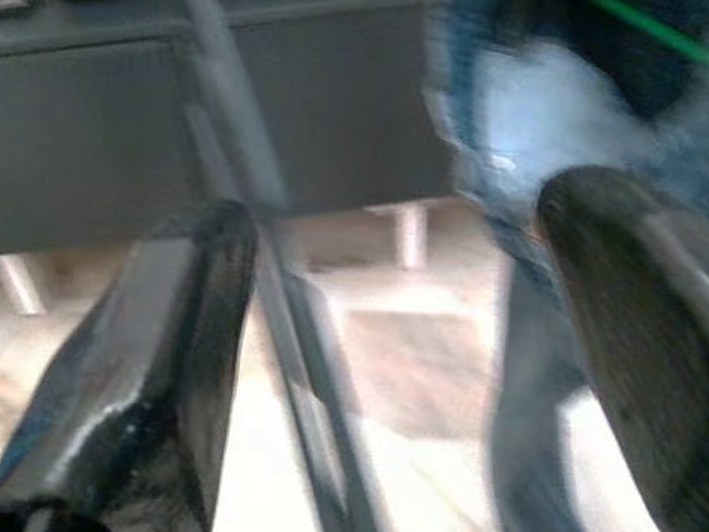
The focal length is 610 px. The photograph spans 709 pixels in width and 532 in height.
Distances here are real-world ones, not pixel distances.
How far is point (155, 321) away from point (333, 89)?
813mm

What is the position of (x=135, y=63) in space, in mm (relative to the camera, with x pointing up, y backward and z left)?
(269, -778, 291)

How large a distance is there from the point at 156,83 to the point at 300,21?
211mm

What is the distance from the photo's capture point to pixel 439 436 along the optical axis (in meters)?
0.957

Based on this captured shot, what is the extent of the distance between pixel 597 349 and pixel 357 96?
0.800 metres

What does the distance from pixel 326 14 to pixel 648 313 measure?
2.567 feet

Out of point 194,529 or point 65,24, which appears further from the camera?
point 65,24

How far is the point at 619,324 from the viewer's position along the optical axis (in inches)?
3.16

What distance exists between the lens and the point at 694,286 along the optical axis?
0.067m

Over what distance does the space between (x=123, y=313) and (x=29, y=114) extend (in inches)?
34.08

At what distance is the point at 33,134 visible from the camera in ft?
2.647

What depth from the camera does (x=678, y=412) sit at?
7.1cm

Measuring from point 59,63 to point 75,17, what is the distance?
8.4 cm

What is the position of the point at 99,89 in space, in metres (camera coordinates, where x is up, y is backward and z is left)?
(0.238, -0.787, 0.344)

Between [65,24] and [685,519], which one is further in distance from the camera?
[65,24]

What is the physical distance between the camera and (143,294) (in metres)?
0.066

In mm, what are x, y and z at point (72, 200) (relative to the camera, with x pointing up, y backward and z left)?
(97, -869, 416)

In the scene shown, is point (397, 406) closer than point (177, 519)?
No

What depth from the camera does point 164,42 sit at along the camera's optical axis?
2.520 feet

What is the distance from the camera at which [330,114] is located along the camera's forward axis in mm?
856

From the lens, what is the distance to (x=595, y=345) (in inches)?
3.46
